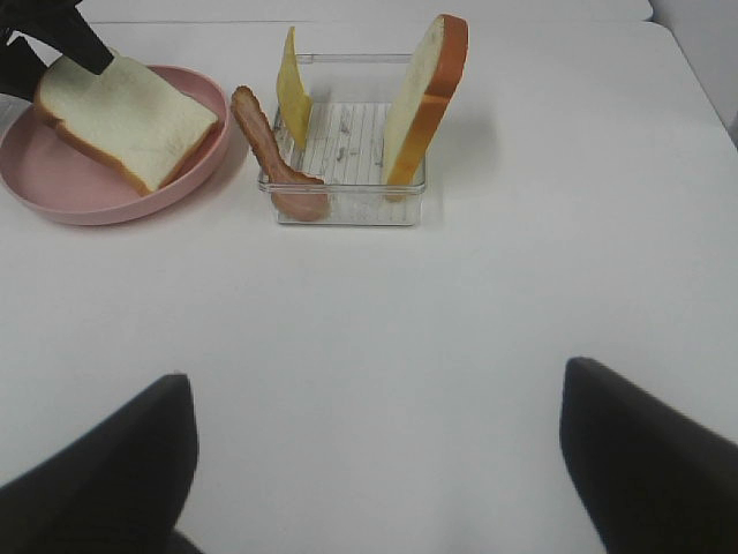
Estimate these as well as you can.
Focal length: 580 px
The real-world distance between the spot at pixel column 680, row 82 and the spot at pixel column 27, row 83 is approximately 0.611 meters.
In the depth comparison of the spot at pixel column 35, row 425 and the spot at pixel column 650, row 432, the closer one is the spot at pixel column 650, row 432.
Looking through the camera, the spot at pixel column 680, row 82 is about 0.589 meters away.
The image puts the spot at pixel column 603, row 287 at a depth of 0.430 meters.
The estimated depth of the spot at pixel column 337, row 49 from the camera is 0.651 meters.
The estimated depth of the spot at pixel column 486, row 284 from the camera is 0.436 meters.
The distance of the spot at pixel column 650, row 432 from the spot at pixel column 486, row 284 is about 0.352 meters.
